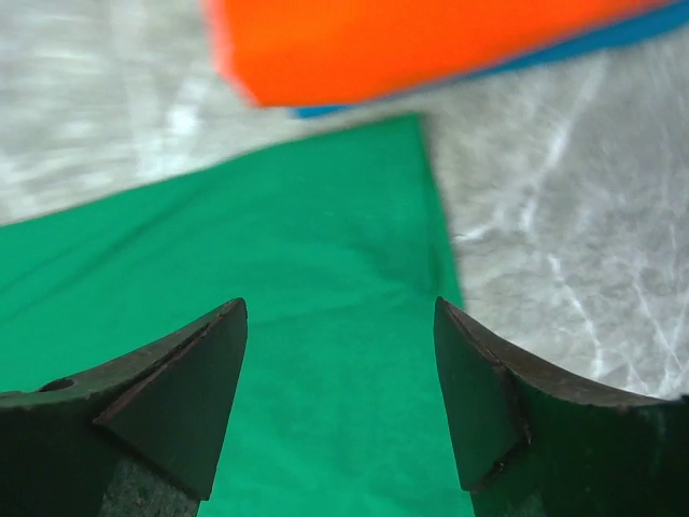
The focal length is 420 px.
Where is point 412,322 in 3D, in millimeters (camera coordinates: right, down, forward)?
(38, 42, 270)

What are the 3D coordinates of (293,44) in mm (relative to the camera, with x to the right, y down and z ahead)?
(-25, -90, 178)

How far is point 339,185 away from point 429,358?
124 mm

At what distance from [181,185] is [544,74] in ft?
0.73

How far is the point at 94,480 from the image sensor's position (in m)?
0.07

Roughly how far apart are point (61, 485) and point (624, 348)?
284mm

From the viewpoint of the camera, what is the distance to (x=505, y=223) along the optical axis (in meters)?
0.25

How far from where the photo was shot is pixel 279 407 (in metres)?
0.30

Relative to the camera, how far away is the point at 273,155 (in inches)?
10.15

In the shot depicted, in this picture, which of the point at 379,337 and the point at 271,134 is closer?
the point at 271,134

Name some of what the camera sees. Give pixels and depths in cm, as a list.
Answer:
- blue tee (603, 37): 19.7 cm

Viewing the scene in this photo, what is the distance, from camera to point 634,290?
245 mm

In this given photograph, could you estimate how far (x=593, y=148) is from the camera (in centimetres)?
22.9

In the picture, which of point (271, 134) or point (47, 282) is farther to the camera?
point (47, 282)

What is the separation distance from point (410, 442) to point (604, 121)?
0.23 metres

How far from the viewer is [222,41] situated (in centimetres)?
18.0

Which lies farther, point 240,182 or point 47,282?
point 47,282

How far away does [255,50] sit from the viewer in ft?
0.59
